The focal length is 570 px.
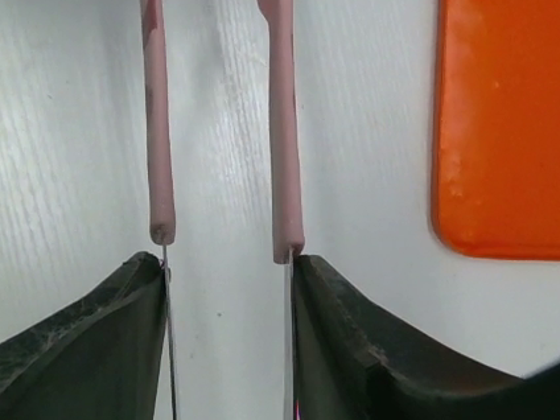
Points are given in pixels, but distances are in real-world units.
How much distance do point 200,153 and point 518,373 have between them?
218 mm

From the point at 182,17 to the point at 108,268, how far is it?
0.436 feet

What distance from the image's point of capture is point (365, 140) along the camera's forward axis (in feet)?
1.009

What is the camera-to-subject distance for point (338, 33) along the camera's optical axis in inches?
11.84

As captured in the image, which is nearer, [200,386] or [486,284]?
[200,386]

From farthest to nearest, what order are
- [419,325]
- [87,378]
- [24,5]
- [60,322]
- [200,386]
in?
[419,325]
[200,386]
[24,5]
[60,322]
[87,378]

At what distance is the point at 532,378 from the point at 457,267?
0.973 feet

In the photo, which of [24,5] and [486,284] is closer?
[24,5]

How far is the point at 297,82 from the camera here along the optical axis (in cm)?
29.8

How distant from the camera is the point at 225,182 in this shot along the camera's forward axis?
0.964 ft

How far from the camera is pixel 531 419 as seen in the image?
0.039 meters

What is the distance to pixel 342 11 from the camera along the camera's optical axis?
30.0 centimetres

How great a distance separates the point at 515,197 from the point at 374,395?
28.8cm

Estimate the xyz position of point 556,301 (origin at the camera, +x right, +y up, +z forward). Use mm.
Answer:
(156, -52, 337)

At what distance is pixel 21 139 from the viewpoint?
272 mm

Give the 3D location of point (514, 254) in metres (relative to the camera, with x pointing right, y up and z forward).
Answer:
(0.129, -0.024, 0.326)

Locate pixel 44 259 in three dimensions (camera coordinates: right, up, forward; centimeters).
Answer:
(-11.8, -2.5, 27.8)

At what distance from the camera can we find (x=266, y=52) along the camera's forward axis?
0.963 feet

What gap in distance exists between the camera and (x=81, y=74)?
0.275 meters

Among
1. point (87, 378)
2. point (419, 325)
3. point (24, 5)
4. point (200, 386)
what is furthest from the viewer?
point (419, 325)

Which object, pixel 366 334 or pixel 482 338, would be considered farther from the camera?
pixel 482 338

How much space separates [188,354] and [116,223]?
0.254ft

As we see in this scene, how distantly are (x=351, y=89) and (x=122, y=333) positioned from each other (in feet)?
0.779
